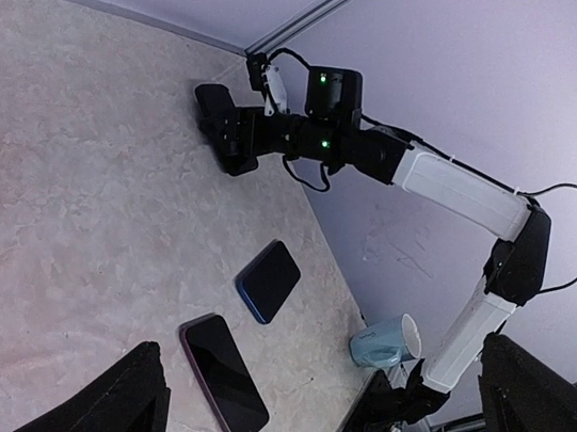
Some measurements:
[request] How far forward must the end effector still travel before its fingertips draw even with the phone at pixel (x=213, y=355) (centimetres)?
[reply] 18.8 centimetres.
[request] Quick one: lateral offset from the jaws to the phone at pixel (x=213, y=355) (centimetres)?
[reply] 11.5 centimetres left.
